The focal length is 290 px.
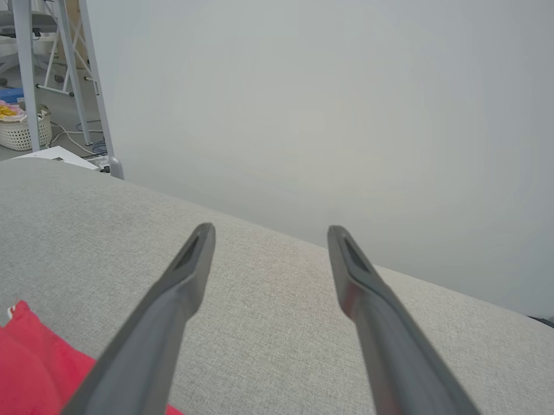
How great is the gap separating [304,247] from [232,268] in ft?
0.421

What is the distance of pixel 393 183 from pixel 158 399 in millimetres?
573

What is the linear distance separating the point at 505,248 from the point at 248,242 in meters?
0.494

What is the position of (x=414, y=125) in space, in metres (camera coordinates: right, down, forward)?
(0.238, -0.142, 0.502)

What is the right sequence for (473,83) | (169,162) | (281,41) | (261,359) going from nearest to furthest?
1. (261,359)
2. (473,83)
3. (281,41)
4. (169,162)

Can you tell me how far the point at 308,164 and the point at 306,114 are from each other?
10.5 centimetres

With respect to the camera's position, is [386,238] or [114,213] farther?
[386,238]

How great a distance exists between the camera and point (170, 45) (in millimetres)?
588

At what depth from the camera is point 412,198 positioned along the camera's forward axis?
1.862 ft

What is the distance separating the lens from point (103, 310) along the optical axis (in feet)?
0.951

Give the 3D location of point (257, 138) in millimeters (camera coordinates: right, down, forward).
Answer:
(-45, -154, 624)

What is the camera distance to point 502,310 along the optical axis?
43.0cm

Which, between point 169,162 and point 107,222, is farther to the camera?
point 169,162

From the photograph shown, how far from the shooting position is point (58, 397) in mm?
195

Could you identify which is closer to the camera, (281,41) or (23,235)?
(23,235)

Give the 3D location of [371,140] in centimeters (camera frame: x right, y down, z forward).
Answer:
(17.7, -12.5, 54.1)

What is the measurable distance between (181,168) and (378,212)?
507 mm

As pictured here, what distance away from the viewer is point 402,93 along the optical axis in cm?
48.3

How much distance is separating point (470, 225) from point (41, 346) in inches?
26.18

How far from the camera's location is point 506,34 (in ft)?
1.318

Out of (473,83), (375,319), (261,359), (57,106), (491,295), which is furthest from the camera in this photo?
(57,106)

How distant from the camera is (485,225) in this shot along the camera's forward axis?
0.543 m

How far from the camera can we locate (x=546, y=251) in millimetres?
528
